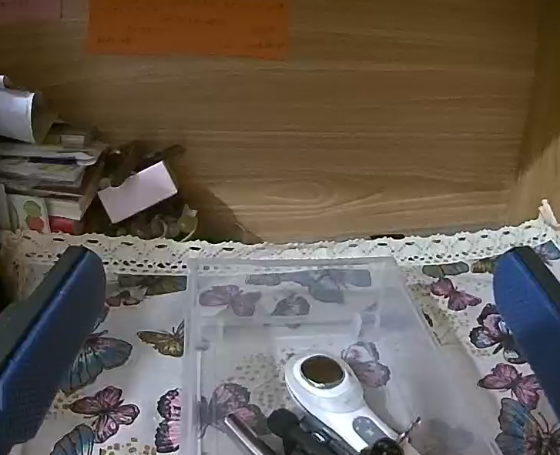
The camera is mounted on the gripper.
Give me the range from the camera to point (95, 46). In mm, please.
424 millimetres
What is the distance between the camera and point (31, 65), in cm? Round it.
42 centimetres
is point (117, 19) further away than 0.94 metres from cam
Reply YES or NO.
NO
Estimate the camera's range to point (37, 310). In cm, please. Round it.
8 centimetres
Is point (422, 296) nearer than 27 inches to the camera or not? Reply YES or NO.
YES
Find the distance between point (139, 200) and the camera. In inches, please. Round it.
17 inches
